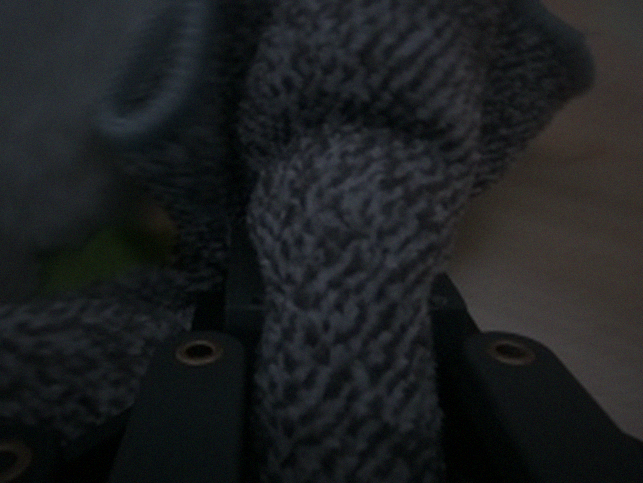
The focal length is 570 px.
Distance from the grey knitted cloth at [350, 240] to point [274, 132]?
2.0 centimeters.

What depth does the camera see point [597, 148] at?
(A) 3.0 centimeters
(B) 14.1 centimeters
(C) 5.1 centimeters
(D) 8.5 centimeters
(B)

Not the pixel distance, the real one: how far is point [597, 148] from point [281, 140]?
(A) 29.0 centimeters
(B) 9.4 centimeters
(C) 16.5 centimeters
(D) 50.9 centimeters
(B)

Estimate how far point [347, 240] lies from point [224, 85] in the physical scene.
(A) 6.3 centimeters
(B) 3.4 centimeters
(B)

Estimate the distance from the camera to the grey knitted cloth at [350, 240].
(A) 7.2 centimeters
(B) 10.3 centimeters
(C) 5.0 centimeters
(A)

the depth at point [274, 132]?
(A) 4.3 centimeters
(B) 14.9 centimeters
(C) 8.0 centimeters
(C)

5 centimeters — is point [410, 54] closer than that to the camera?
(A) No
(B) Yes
(A)

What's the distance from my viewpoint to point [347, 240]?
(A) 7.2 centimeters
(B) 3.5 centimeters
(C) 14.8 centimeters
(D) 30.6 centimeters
(A)

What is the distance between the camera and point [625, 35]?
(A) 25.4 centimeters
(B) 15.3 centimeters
(B)

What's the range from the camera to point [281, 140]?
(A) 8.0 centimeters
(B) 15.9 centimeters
(A)

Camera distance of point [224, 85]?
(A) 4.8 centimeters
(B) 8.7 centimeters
(B)

